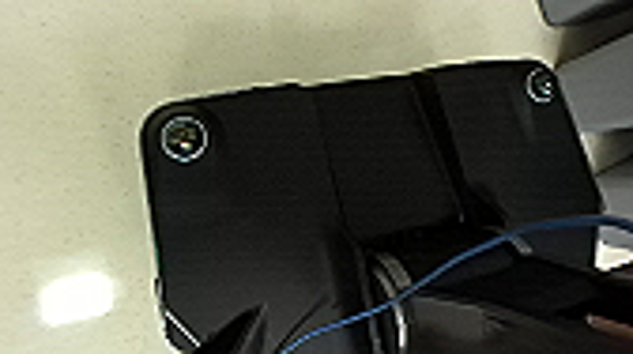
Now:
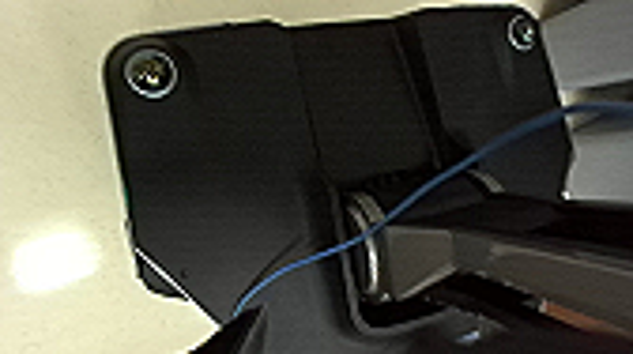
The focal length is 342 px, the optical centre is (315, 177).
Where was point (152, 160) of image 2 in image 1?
[182, 220]
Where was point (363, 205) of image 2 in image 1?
[389, 269]
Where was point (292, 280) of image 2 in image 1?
[317, 342]
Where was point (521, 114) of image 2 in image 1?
[545, 165]
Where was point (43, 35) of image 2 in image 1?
[84, 96]
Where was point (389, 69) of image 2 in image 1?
[409, 124]
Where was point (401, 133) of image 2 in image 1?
[423, 187]
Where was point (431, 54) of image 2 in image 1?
[450, 110]
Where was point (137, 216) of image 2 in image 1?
[167, 276]
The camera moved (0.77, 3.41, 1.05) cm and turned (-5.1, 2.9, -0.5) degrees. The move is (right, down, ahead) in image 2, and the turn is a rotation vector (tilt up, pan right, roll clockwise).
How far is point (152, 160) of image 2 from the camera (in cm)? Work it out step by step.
In image 1: (182, 220)
Lens distortion: small
Without the rotation = (182, 220) rotated by (5.1, -2.9, 0.5) degrees = (162, 189)
Parallax in y = 189 - 160 = 29 px
Pixels from centre = 189 - 177 = 12 px
Depth = (focal length × move down - pixels from centre × move ahead) / parallax = (342 × 3.41 - 12 × 1.05) / 29 = (1166.22 - 12.6) / 29 = 1153.62 / 29 = 39.8 cm
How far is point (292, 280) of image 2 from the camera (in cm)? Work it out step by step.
In image 1: (317, 342)
Lens distortion: small
Without the rotation = (317, 342) rotated by (5.1, -2.9, 0.5) degrees = (299, 306)
Parallax in y = 306 - 280 = 26 px
Pixels from centre = 306 - 177 = 129 px
Depth = (focal length × move down - pixels from centre × move ahead) / parallax = (342 × 3.41 - 129 × 1.05) / 26 = (1166.22 - 135.45) / 26 = 1030.77 / 26 = 39.6 cm
